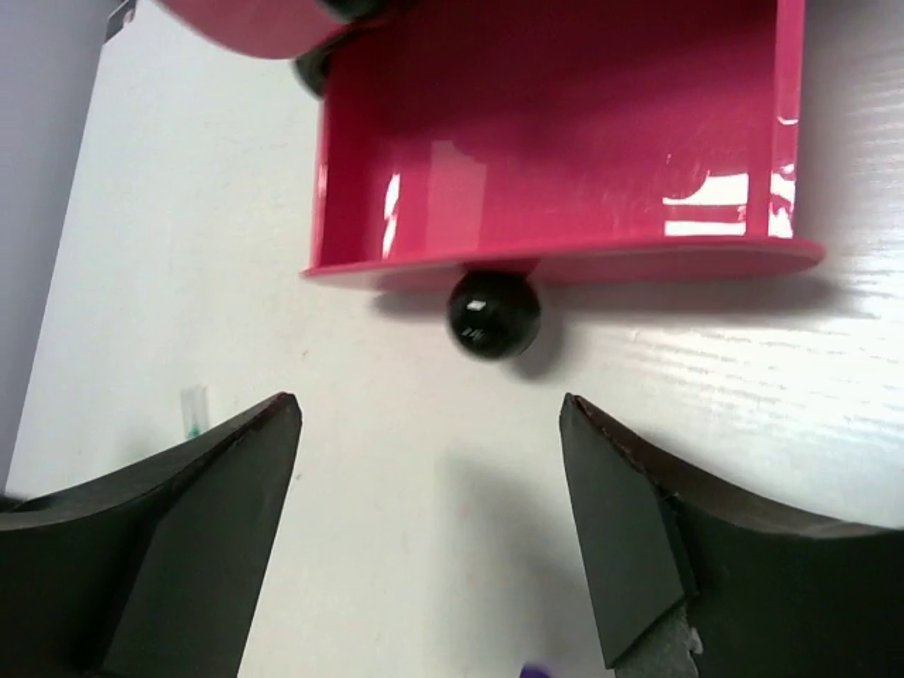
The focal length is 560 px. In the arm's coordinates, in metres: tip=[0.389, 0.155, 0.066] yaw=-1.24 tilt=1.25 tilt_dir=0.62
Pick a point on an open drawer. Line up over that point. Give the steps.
Open drawer: at (565, 143)
Where the gripper would land: (536, 426)
Gap right in the picture ≈ 0.022 m
Gap up in the picture ≈ 0.095 m
Picture right, in the arm's axes = (cos(yaw), sin(yaw)) = (cos(-1.24), sin(-1.24)) = (0.325, -0.946)
Picture up, in the arm's axes = (-sin(yaw), cos(yaw)) = (0.946, 0.325)
Move = gap right × picture right + gap up × picture up = 0.022 × (0.325, -0.946) + 0.095 × (0.946, 0.325) = (0.097, 0.010) m
New position = tip + move = (0.389, 0.155) + (0.097, 0.010) = (0.486, 0.165) m
Length of the move = √(0.097² + 0.010²) = 0.098 m
Already lined up (within 0.02 m)? 0.098 ≥ 0.02, so no
